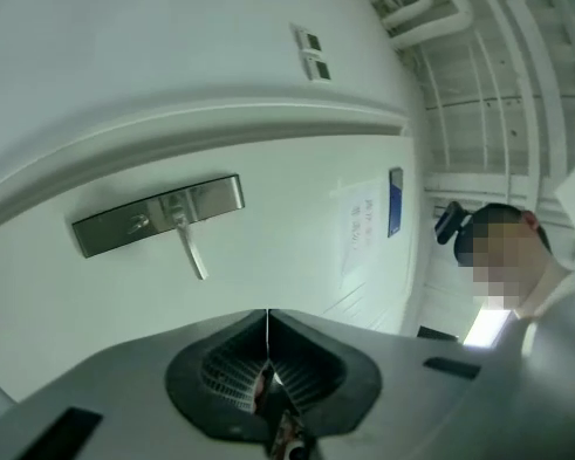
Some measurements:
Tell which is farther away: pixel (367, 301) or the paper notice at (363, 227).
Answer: Pixel (367, 301)
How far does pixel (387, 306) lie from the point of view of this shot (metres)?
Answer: 0.905 m
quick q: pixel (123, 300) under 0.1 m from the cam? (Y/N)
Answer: N
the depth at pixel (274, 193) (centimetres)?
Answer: 38.9 cm
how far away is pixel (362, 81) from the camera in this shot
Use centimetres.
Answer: 55.2 cm
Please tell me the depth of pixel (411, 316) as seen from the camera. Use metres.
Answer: 1.197 m
